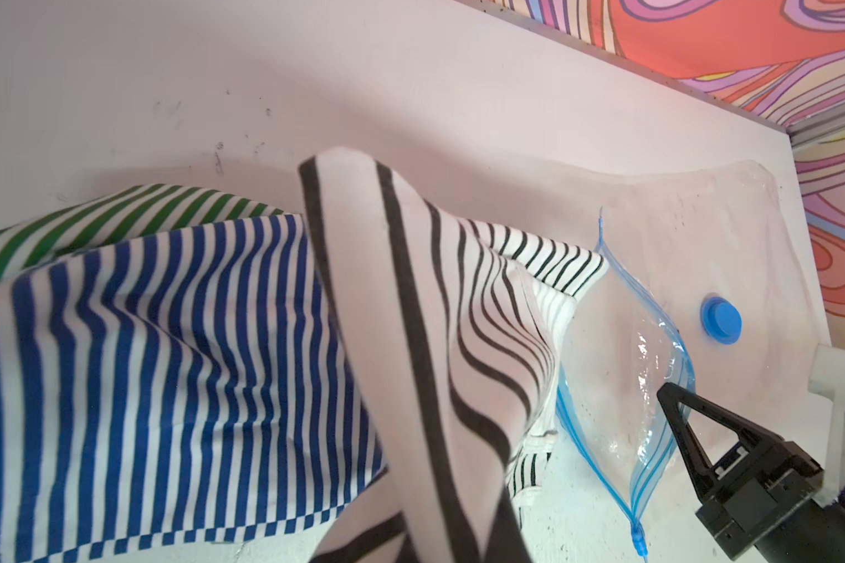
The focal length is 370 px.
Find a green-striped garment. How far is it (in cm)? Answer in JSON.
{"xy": [146, 209], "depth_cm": 20.1}
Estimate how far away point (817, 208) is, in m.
0.633
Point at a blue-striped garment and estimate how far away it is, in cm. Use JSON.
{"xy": [164, 414], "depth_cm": 17.4}
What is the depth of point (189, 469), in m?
0.185
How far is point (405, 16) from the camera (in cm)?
36.0
